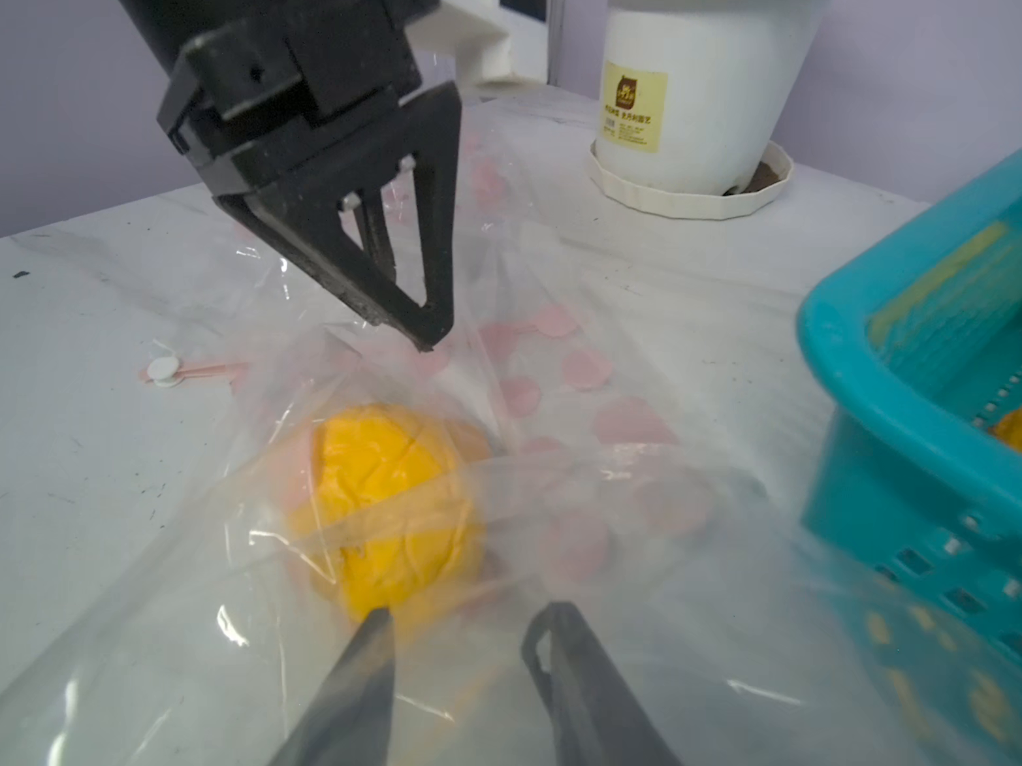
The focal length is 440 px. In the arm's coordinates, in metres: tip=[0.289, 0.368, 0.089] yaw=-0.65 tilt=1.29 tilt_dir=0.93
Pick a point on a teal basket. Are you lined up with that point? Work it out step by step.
Teal basket: at (930, 460)
Where the gripper would land, going straight down: (475, 717)
Offset right in the picture ≈ 0.086 m
Offset up in the picture ≈ 0.015 m
Picture right, in the arm's axes = (cos(yaw), sin(yaw)) = (cos(-0.65), sin(-0.65)) = (0.796, -0.605)
Picture up, in the arm's axes = (-sin(yaw), cos(yaw)) = (0.605, 0.796)
Move = offset right × picture right + offset up × picture up = 0.086 × (0.796, -0.605) + 0.015 × (0.605, 0.796) = (0.078, -0.040) m
Target = tip + move = (0.289, 0.368) + (0.078, -0.040) = (0.367, 0.328) m
Length of the move = √(0.078² + (-0.040)²) = 0.088 m
Lined up (within 0.02 m)? 0.088 ≥ 0.02, so no
